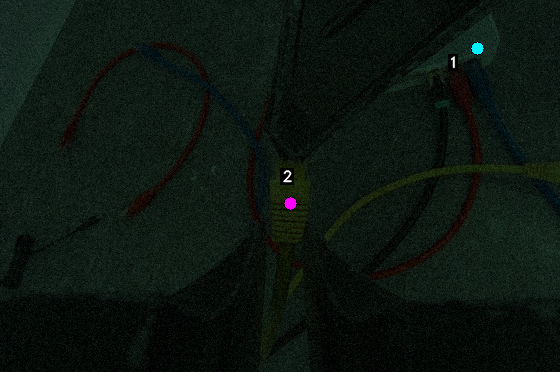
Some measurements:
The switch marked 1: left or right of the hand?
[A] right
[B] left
A
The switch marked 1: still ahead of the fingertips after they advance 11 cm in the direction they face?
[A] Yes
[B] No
A
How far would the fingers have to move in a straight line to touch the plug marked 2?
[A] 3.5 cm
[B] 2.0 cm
A
